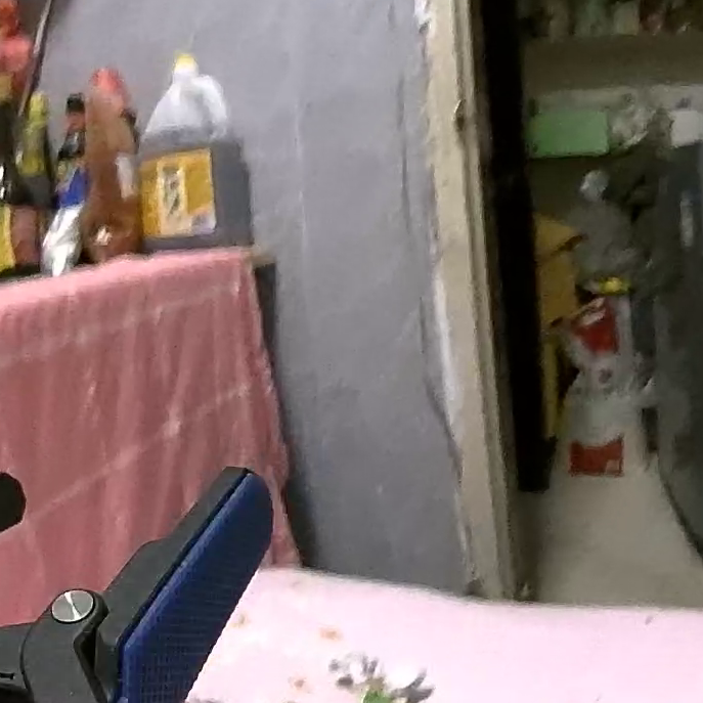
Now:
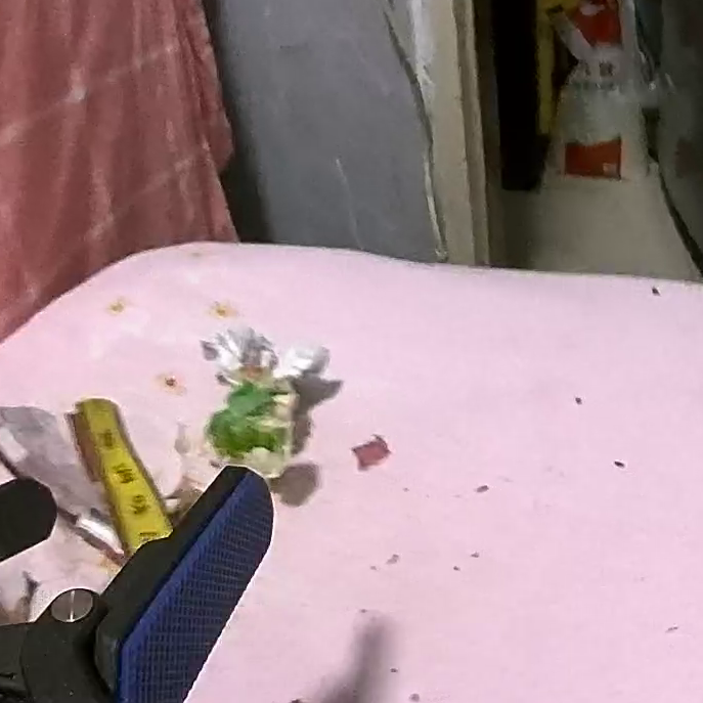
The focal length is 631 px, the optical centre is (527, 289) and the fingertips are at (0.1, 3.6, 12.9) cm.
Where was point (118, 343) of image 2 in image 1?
[248, 651]
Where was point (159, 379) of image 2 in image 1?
[290, 680]
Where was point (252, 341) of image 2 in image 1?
[367, 662]
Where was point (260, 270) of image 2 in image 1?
[353, 602]
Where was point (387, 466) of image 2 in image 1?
out of view
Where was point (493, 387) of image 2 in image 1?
[541, 689]
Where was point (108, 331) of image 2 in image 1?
[237, 640]
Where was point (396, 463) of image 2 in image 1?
out of view
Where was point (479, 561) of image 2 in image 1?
out of view
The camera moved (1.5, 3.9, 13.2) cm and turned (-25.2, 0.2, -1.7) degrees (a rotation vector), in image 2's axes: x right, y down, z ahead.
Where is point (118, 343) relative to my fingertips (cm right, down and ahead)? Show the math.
Same point in image 1: (248, 651)
Lens distortion: large, but it has little effect on this depth
Without the rotation = (248, 651) rotated by (25.2, -0.2, 1.7) degrees = (276, 333)
Shift in x = 276 - 118 = 158 px
Pixels from centre = 276 - 527 = -251 px
Depth = (focal length × move right - pixels from centre × move ahead) / shift = (631 × 1.5 - (-251) × 13.2) / 158 = (946.5 - (-3313.2)) / 158 = 4259.7 / 158 = 27.0 cm
Right of the camera ≈ -20.7 cm
Down from the camera ≈ 2.7 cm
From the fingertips = (right, down, depth) - fingertips = (-20.7, 2.7, 27.0) - (0.1, 3.6, 12.9) = (-20.8, -0.9, 14.1) cm
Is that point where the fingertips would close? no
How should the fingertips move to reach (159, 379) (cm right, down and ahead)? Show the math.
Same point in image 1: (290, 680)
Lens distortion: large, but it has little effect on this depth
Without the rotation = (290, 680) rotated by (25.2, -0.2, 1.7) degrees = (315, 356)
Shift in x = 315 - 159 = 156 px
Pixels from centre = 315 - 527 = -212 px
Depth = (focal length × move right - pixels from centre × move ahead) / shift = (631 × 1.5 - (-212) × 13.2) / 156 = (946.5 - (-2798.4)) / 156 = 3744.9 / 156 = 24.0 cm
Right of the camera ≈ -16.1 cm
Down from the camera ≈ 3.9 cm
From the fingertips = (right, down, depth) - fingertips = (-16.1, 3.9, 24.0) - (0.1, 3.6, 12.9) = (-16.2, 0.3, 11.1) cm
Is that point where the fingertips would close? no
